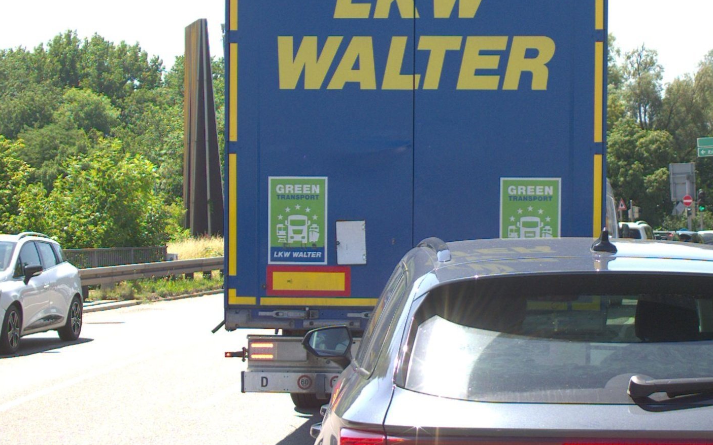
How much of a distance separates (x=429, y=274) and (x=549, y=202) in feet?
20.6

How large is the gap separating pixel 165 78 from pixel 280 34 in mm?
824

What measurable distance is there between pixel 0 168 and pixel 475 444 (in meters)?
44.1

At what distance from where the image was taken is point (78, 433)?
12.8 meters

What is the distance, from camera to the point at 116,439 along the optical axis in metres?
12.3

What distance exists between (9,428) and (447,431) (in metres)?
9.29

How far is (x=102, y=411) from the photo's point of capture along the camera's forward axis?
46.8 ft

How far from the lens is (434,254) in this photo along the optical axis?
5.74 metres

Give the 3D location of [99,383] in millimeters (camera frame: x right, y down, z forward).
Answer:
(-2472, 1547, 16733)

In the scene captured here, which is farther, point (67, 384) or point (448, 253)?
point (67, 384)

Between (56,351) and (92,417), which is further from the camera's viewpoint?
(56,351)

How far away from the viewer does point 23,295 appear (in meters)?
21.0

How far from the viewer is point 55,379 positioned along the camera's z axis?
17174 mm

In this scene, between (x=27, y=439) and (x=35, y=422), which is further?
(x=35, y=422)

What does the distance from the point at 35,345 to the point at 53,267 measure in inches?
48.7

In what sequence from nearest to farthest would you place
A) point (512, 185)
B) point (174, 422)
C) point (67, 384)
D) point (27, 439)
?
point (512, 185)
point (27, 439)
point (174, 422)
point (67, 384)

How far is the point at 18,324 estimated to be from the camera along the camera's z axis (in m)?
20.8

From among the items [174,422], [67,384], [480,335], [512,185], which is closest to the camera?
[480,335]

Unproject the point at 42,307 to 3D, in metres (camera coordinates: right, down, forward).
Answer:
(-3.89, 1.04, 21.50)

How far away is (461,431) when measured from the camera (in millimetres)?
4266

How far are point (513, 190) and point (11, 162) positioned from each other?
1478 inches

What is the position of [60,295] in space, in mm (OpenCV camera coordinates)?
(-3782, 932, 22222)

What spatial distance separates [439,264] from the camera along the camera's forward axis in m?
5.43
